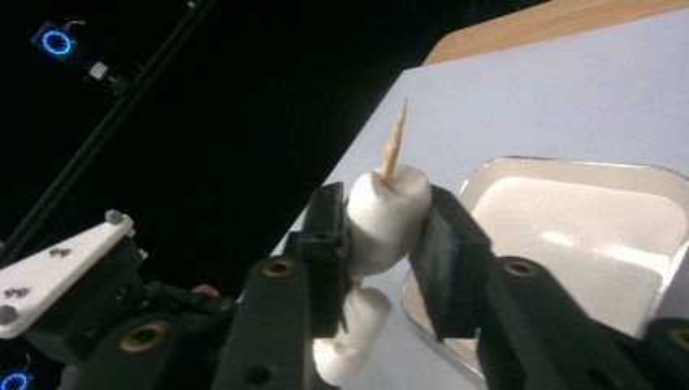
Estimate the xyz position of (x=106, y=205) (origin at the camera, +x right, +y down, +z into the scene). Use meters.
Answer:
(-0.661, 0.031, 0.976)

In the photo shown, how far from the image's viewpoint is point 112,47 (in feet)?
2.97

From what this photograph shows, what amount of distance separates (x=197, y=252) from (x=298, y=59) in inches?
25.58

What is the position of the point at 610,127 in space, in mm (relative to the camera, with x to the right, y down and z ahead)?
(191, -48, 251)

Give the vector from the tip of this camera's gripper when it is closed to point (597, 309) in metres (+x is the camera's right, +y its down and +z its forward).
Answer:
(0.131, 0.057, 0.081)

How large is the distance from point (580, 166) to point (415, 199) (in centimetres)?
20.2

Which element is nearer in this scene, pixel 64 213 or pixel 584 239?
pixel 584 239

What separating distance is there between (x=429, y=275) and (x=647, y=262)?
17.5cm

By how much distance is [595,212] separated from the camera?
0.22 metres

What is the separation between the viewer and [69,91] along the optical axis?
897 millimetres

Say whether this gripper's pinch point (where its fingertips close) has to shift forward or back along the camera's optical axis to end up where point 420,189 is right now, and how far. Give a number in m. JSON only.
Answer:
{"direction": "back", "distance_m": 0.023}

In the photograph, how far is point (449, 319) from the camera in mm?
78

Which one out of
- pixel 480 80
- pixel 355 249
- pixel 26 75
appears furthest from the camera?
pixel 26 75

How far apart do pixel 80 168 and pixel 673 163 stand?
1.16m

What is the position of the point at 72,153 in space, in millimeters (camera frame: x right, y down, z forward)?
(-720, -109, 929)

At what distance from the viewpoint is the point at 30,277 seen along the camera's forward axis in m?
0.14

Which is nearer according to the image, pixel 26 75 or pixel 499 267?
pixel 499 267

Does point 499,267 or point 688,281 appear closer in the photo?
point 499,267

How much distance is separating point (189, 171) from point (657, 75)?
1.01 meters

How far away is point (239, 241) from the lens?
3.609 feet

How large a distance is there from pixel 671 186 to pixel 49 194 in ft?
3.96

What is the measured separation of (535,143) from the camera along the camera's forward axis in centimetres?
29.4

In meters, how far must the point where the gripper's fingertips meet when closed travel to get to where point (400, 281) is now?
0.22

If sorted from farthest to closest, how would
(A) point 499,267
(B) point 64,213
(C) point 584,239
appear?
(B) point 64,213, (C) point 584,239, (A) point 499,267

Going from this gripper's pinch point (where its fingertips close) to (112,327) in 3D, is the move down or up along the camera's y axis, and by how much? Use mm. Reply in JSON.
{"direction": "down", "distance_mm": 54}

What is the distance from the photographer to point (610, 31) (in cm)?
30.3

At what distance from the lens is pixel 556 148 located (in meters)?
0.28
